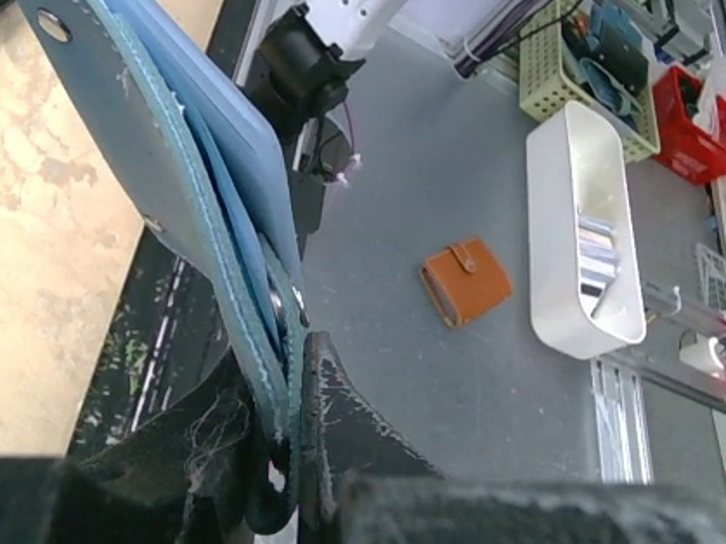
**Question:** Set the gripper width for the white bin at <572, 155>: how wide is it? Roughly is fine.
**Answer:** Approximately 133 millimetres

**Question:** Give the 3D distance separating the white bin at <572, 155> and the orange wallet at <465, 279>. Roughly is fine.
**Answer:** Approximately 240 millimetres

